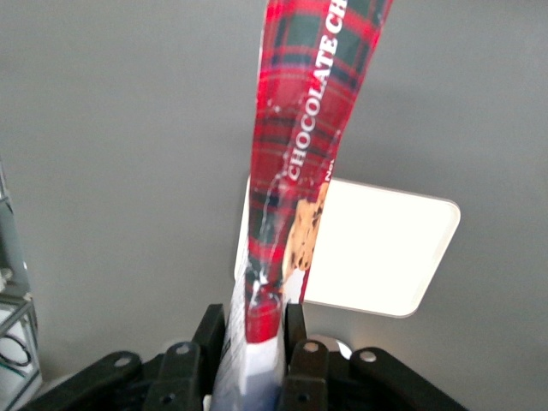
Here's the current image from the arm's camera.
what is distance of the point at <173, 381> to the camera
[inches] Number only. Answer: 3.6
Check whether the point at <156, 157> lies at a greater depth than the point at <51, 292>. Answer: nope
Of the two, the box at <291, 163> and the point at <199, 313>, which is closest to the camera? Answer: box at <291, 163>
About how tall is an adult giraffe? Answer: Around 4.5 to 5.5 metres
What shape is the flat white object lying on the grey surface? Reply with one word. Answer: Rectangular
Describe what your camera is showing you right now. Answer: My black gripper is at the bottom of the view, with a red tartan package between its fingers that has white lettering and a picture of a cookie on it. Behind it, a white rectangular object with rounded corners lies on a plain grey surface. Part of a grey-framed object with some wires shows at the left edge.
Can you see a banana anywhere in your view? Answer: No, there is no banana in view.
The point at <280, 48> — depth (inches)? Number only. Answer: 4.1
